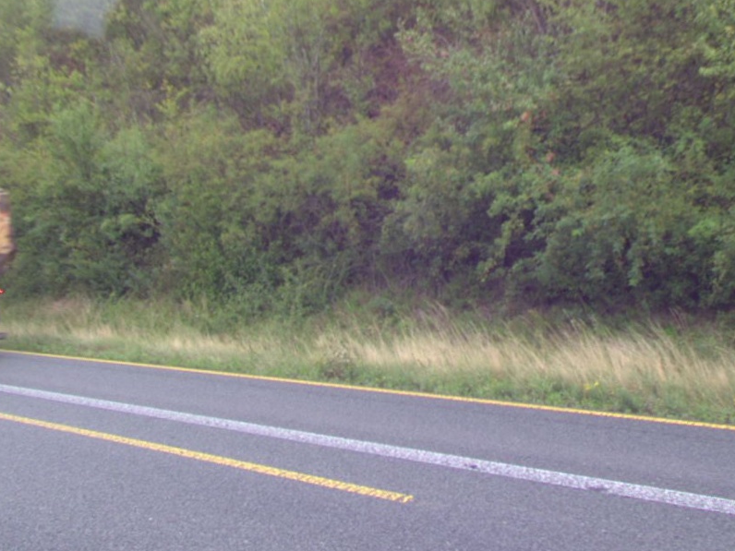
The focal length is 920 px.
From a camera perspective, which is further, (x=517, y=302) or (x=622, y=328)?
(x=517, y=302)

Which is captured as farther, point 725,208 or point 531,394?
point 725,208

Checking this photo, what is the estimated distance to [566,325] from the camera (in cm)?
1382

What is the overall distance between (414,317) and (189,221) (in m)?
6.50

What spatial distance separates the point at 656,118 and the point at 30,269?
10.5 meters

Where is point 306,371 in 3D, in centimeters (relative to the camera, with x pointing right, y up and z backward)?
(-85, -130, -1288)

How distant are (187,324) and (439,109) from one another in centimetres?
653

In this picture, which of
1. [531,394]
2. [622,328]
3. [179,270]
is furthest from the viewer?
[179,270]

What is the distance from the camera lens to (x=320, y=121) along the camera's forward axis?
2113 centimetres

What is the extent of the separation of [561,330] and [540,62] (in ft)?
14.3

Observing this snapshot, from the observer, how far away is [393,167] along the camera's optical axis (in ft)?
60.3

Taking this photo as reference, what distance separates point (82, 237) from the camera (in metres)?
23.0

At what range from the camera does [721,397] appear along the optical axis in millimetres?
9073

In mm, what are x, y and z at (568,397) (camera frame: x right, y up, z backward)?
(2204, -1296, -10053)

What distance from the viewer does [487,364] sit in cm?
1151

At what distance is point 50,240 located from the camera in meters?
14.9

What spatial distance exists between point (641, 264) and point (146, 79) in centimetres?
2105

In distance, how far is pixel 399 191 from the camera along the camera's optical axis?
1640cm

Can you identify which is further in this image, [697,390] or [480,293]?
[480,293]

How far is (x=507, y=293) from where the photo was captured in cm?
1482

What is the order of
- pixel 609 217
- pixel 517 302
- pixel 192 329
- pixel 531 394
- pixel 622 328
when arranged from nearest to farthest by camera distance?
pixel 531 394 → pixel 609 217 → pixel 622 328 → pixel 517 302 → pixel 192 329

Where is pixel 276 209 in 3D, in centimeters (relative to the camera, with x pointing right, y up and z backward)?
(-178, 126, -1817)

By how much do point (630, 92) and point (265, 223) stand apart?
23.6 ft
